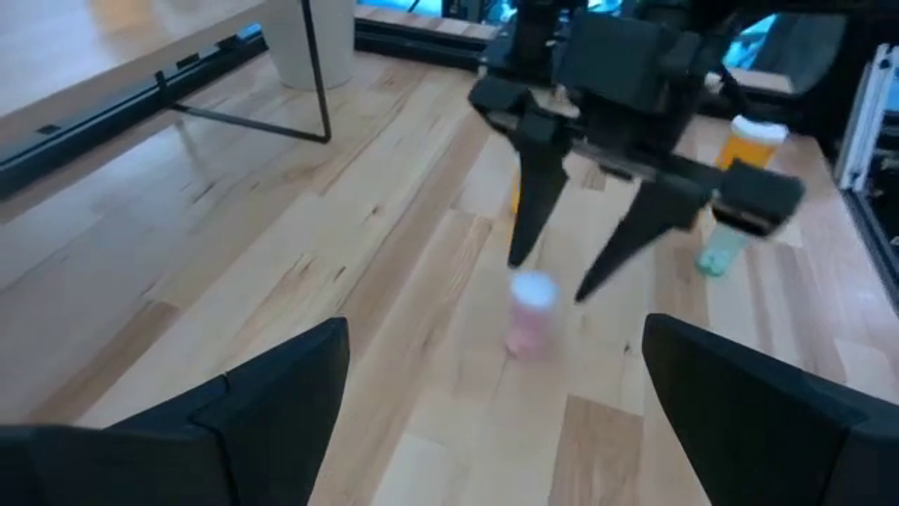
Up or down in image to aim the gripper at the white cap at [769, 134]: Up.
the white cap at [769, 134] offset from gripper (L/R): Right by 27.3 cm.
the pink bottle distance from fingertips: 16.2 cm.
